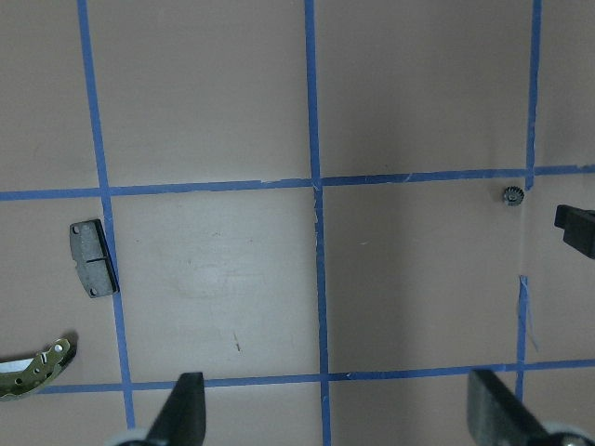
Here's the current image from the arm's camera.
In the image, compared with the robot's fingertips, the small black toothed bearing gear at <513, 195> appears higher.
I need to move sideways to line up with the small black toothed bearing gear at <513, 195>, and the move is 0.23 m right.
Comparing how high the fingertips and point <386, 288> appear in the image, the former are lower.
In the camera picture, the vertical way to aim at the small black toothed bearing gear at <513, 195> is up.
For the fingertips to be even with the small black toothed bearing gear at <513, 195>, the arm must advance 0.34 m.
